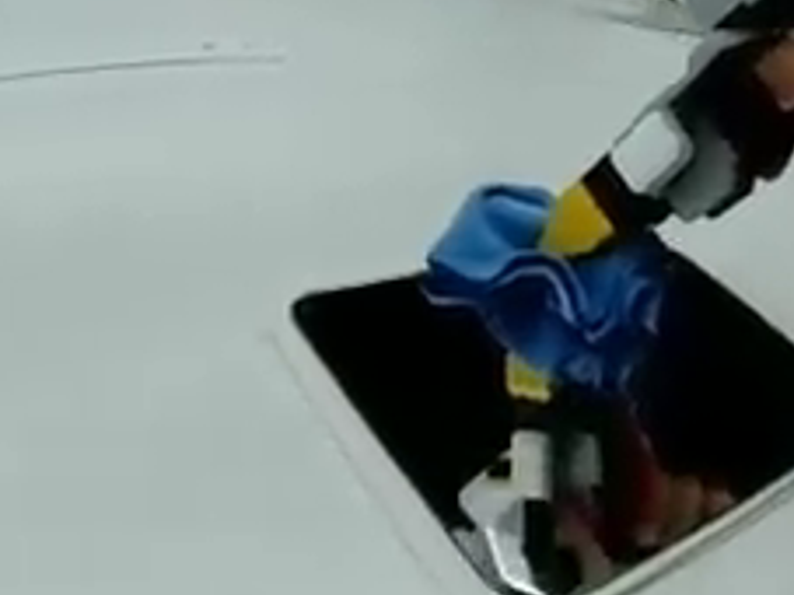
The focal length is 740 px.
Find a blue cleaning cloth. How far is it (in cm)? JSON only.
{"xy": [578, 320], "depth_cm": 29.8}
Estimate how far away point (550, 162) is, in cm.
50.9
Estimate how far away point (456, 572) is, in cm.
21.7
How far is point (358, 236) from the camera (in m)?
0.377
